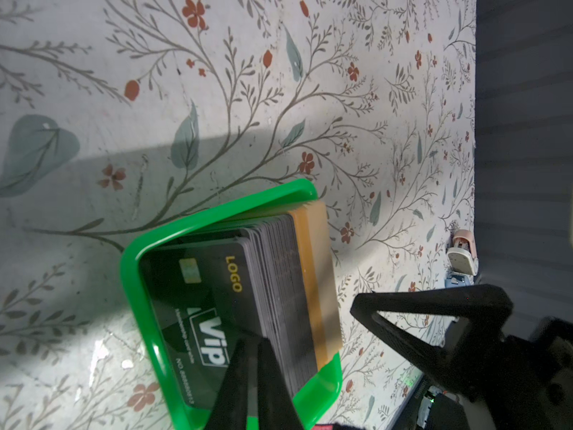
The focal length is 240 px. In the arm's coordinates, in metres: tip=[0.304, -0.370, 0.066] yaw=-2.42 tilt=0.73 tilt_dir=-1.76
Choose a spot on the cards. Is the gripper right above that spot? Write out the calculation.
Cards: pixel (265, 283)
Spot straight below the gripper: (227, 334)
Gap right in the picture ≈ 0.011 m
Gap up in the picture ≈ 0.023 m
Picture right, in the arm's axes = (cos(yaw), sin(yaw)) = (cos(-2.42), sin(-2.42)) = (-0.751, -0.661)
Picture up, in the arm's axes = (-sin(yaw), cos(yaw)) = (0.661, -0.751)
Move = gap right × picture right + gap up × picture up = 0.011 × (-0.751, -0.661) + 0.023 × (0.661, -0.751) = (0.007, -0.025) m
Target = tip + move = (0.304, -0.370) + (0.007, -0.025) = (0.311, -0.395) m
Distance to move = √(0.007² + (-0.025)²) = 0.026 m
Lined up (within 0.02 m)? 0.026 ≥ 0.02, so no
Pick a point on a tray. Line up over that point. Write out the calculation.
Tray: pixel (131, 268)
Spot straight below the gripper: (227, 334)
Gap right in the picture ≈ -0.040 m
Gap up in the picture ≈ 0.035 m
Picture right, in the arm's axes = (cos(yaw), sin(yaw)) = (cos(-2.42), sin(-2.42)) = (-0.751, -0.661)
Picture up, in the arm's axes = (-sin(yaw), cos(yaw)) = (0.661, -0.751)
Move = gap right × picture right + gap up × picture up = -0.040 × (-0.751, -0.661) + 0.035 × (0.661, -0.751) = (0.053, 0.000) m
Target = tip + move = (0.304, -0.370) + (0.053, 0.000) = (0.357, -0.370) m
Distance to move = √(0.053² + 0.000²) = 0.053 m
Already lined up (within 0.02 m)? 0.053 ≥ 0.02, so no
